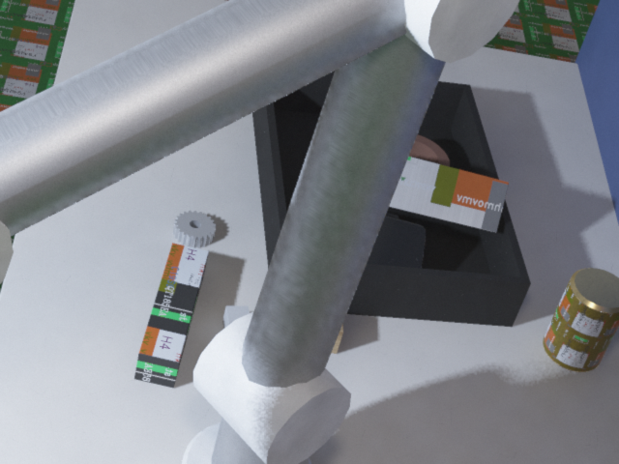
depth to the box located at (x=450, y=194): 164cm
estimated depth of the can located at (x=584, y=320): 156cm
depth of the gear located at (x=193, y=229): 164cm
the surface at (x=366, y=113) or the surface at (x=309, y=423) in front: The surface at (x=366, y=113)
